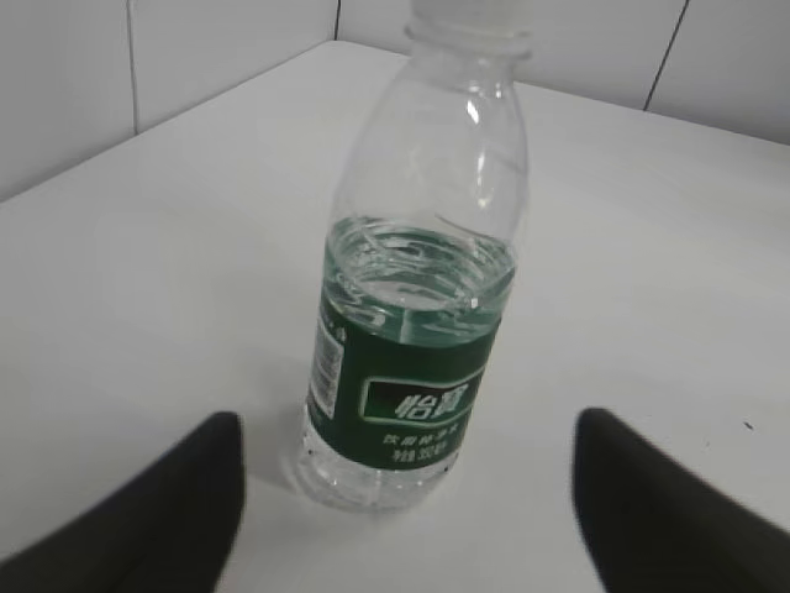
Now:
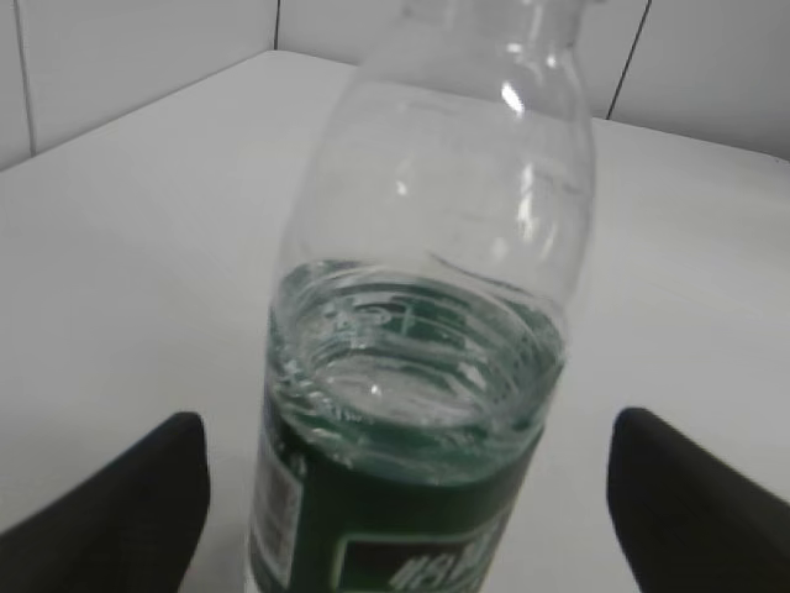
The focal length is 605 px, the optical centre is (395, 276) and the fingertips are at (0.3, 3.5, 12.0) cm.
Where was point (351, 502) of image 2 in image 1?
[372, 355]
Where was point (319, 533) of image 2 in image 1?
[352, 376]
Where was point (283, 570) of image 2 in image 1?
[330, 407]
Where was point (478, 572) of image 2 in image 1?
[456, 418]
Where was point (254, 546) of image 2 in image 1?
[312, 398]
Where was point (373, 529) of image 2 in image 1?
[385, 374]
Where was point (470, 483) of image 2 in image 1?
[446, 348]
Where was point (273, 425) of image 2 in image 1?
[326, 313]
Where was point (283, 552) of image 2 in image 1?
[330, 395]
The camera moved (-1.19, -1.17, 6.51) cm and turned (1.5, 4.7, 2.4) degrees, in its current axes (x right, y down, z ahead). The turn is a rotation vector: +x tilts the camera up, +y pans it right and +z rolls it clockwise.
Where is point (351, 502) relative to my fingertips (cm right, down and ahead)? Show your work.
Match in image 1: (372, 355)
Lens distortion: small
Corrected for the turn = (372, 355) rotated by (-1.5, -4.7, -2.4) degrees = (326, 374)
Disparity in y = 374 − 502 = -128 px
Pixels from centre = 374 − 276 = 98 px
Depth = (focal length × move down − pixels from centre × move ahead) ÷ disparity = (605 × (-1.17) − 98 × 6.51) ÷ (-128) = (-707.85 − 637.98) ÷ (-128) = -1345.83 ÷ (-128) = 10.5 cm
Right of the camera = (x − centre x) × depth ÷ focal length = (351 − 395) × 10.5 ÷ 605 = -0.8 cm
Down from the camera = (y − centre y) × depth ÷ focal length = (502 − 276) × 10.5 ÷ 605 = 3.9 cm
From the fingertips = (right, down, depth) − fingertips = (-0.8, 3.9, 10.5) − (0.3, 3.5, 12.0) = (-1.1, 0.4, -1.5) cm
Between the fingers? yes
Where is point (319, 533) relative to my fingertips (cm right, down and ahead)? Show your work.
Match in image 1: (352, 376)
Lens distortion: small
Corrected for the turn = (352, 376) rotated by (-1.5, -4.7, -2.4) degrees = (306, 396)
Disparity in y = 396 − 533 = -137 px
Pixels from centre = 396 − 276 = 120 px
Depth = (focal length × move down − pixels from centre × move ahead) ÷ disparity = (605 × (-1.17) − 120 × 6.51) ÷ (-137) = (-707.85 − 781.2) ÷ (-137) = -1489.05 ÷ (-137) = 10.9 cm
Right of the camera = (x − centre x) × depth ÷ focal length = (319 − 395) × 10.9 ÷ 605 = -1.4 cm
Down from the camera = (y − centre y) × depth ÷ focal length = (533 − 276) × 10.9 ÷ 605 = 4.6 cm
From the fingertips = (right, down, depth) − fingertips = (-1.4, 4.6, 10.9) − (0.3, 3.5, 12.0) = (-1.7, 1.1, -1.1) cm
Between the fingers? yes
